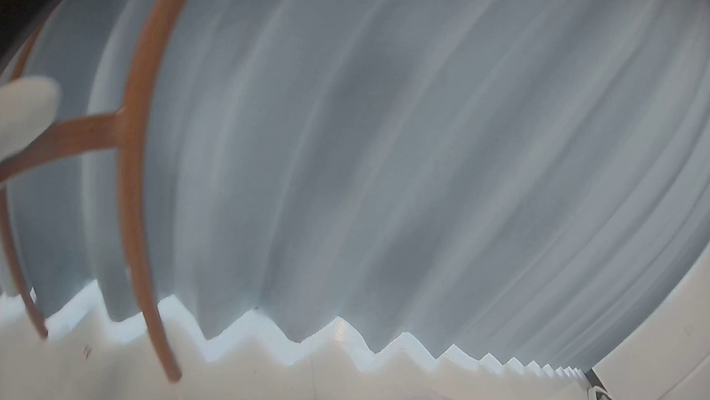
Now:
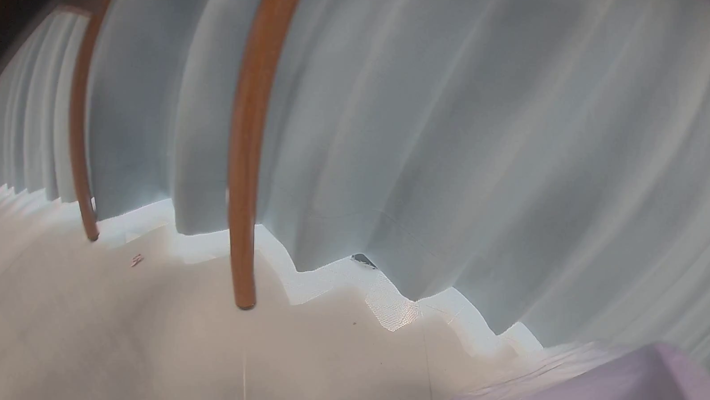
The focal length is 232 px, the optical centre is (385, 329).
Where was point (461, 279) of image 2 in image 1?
[344, 310]
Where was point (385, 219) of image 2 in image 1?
[267, 282]
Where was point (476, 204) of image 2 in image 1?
[324, 276]
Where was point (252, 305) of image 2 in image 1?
[179, 376]
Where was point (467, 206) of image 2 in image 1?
[318, 277]
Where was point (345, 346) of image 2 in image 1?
[250, 390]
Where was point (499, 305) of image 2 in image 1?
[375, 329]
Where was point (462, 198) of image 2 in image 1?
[313, 272]
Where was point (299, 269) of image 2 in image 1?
[206, 337]
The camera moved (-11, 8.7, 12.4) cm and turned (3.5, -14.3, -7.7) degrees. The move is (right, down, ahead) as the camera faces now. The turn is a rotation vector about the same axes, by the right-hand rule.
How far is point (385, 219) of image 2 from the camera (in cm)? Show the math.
In image 1: (267, 282)
Lens distortion: too large to triangulate
Depth ≈ 35.0 cm
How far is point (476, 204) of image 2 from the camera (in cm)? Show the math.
In image 1: (324, 276)
Lens distortion: too large to triangulate
Depth ≈ 26.0 cm
